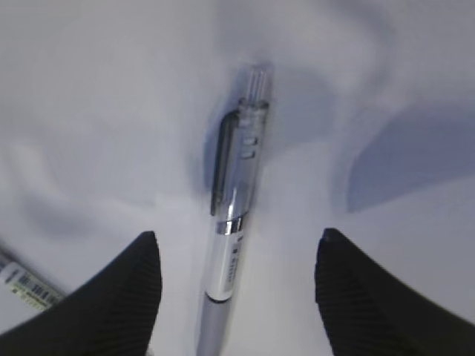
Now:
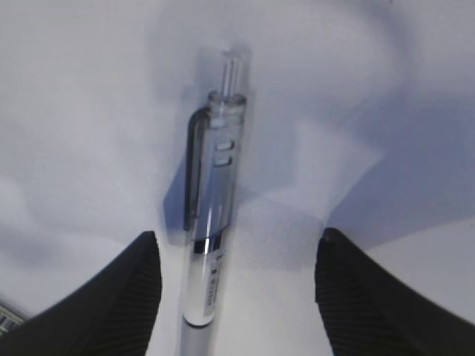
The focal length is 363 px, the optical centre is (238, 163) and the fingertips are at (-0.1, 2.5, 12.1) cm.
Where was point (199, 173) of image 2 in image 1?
[226, 164]
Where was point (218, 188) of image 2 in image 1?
[242, 177]
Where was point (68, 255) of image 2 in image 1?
[103, 232]
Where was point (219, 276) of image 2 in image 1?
[239, 256]
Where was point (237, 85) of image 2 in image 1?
[262, 93]
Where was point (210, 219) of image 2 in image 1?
[234, 203]
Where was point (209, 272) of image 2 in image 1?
[230, 252]
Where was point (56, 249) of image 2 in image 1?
[92, 226]
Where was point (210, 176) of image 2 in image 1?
[236, 167]
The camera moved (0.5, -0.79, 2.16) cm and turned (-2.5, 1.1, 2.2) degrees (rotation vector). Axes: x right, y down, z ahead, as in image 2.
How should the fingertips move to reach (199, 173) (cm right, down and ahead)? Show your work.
In image 1: (226, 164)
Lens distortion: small
With the camera's turn undone = (226, 164) rotated by (2.5, -1.1, -2.2) degrees = (219, 149)
Disparity in y = 149 - 173 = -24 px
Pixels from centre = 149 - 163 = -14 px
Depth = (focal length × move down - pixels from centre × move ahead) / disparity = (363 × (-0.79) - (-14) × 2.16) / (-24) = (-286.77 - (-30.24)) / (-24) = -256.53 / (-24) = 10.7 cm
Right of the camera = (x - centre x) × depth / focal length = (199 - 238) × 10.7 / 363 = -1.1 cm
Down from the camera = (y - centre y) × depth / focal length = (173 - 163) × 10.7 / 363 = 0.3 cm
From the fingertips = (right, down, depth) - fingertips = (-1.1, 0.3, 10.7) - (-0.1, 2.5, 12.1) = (-1.0, -2.2, -1.4) cm
Between the fingers? no
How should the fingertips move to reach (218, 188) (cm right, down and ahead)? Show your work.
In image 1: (242, 177)
Lens distortion: small
With the camera's turn undone = (242, 177) rotated by (2.5, -1.1, -2.2) degrees = (235, 161)
Disparity in y = 161 - 188 = -27 px
Pixels from centre = 161 - 163 = -2 px
Depth = (focal length × move down - pixels from centre × move ahead) / disparity = (363 × (-0.79) - (-2) × 2.16) / (-27) = (-286.77 - (-4.32)) / (-27) = -282.45 / (-27) = 10.5 cm
Right of the camera = (x - centre x) × depth / focal length = (218 - 238) × 10.5 / 363 = -0.6 cm
Down from the camera = (y - centre y) × depth / focal length = (188 - 163) × 10.5 / 363 = 0.7 cm
From the fingertips = (right, down, depth) - fingertips = (-0.6, 0.7, 10.5) - (-0.1, 2.5, 12.1) = (-0.5, -1.8, -1.6) cm
Between the fingers? no
